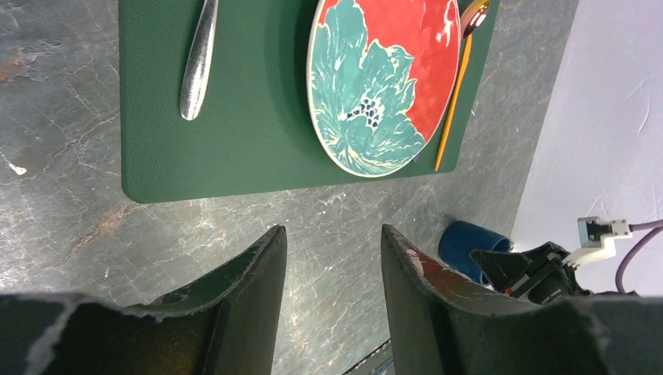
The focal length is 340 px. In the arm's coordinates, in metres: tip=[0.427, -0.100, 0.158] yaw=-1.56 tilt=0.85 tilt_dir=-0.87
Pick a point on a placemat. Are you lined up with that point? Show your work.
Placemat: pixel (247, 150)
Where the gripper would land, going straight down: (204, 158)
Offset right in the picture ≈ 0.036 m
Offset up in the picture ≈ 0.000 m
Picture right, in the arm's axes = (cos(yaw), sin(yaw)) = (cos(-1.56), sin(-1.56)) = (0.011, -1.000)
Picture up, in the arm's axes = (-sin(yaw), cos(yaw)) = (1.000, 0.011)
Move = offset right * picture right + offset up * picture up = 0.036 * (0.011, -1.000) + 0.000 * (1.000, 0.011) = (0.000, -0.036) m
New position = tip + move = (0.427, -0.100) + (0.000, -0.036) = (0.427, -0.136) m
Distance to move = sqrt(0.000^2 + (-0.036)^2) = 0.036 m
Lined up (within 0.02 m)? 0.036 >= 0.02, so no
